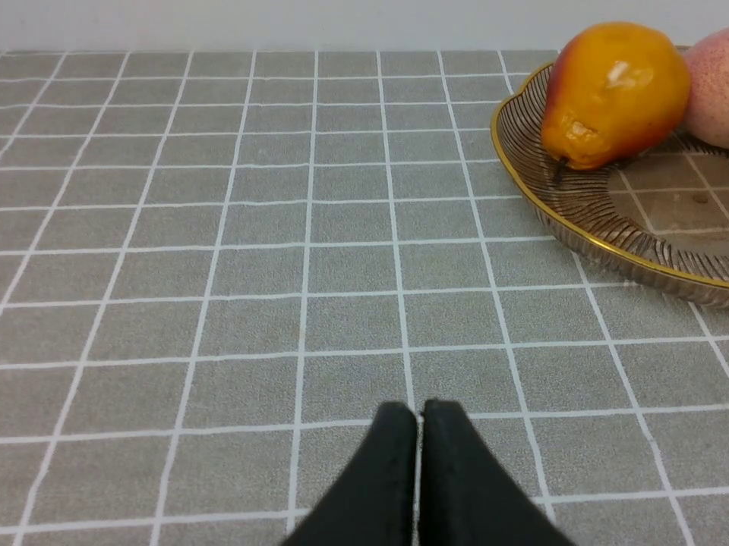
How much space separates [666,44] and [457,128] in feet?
0.447

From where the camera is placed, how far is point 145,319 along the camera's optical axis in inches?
12.76

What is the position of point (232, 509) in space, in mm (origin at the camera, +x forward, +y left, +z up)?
(251, 47, -86)

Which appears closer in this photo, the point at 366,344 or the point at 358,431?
the point at 358,431

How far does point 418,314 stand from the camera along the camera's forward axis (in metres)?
0.326

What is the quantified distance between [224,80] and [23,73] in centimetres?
14.2

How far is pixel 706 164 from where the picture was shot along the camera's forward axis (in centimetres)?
42.3

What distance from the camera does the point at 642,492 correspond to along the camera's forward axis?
253 millimetres

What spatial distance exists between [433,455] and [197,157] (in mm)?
365

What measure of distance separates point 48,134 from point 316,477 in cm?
30.9

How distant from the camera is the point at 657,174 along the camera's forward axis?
416 millimetres

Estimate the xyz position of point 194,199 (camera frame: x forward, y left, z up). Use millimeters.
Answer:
(395, 96, 41)

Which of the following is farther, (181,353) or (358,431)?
(181,353)

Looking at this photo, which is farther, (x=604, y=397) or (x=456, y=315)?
(x=456, y=315)

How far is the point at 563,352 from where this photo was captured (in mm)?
307

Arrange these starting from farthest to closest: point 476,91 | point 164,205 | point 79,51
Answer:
point 79,51 → point 476,91 → point 164,205

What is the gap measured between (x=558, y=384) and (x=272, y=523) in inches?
5.20

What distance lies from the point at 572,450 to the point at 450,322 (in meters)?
0.083

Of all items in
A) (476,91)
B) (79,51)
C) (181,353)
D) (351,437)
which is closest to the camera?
(351,437)

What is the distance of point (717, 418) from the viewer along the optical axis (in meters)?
0.278

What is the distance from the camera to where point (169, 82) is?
506mm

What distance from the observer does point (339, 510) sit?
80 mm

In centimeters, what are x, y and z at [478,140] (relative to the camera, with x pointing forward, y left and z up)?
(44.8, -7.5, 8.7)
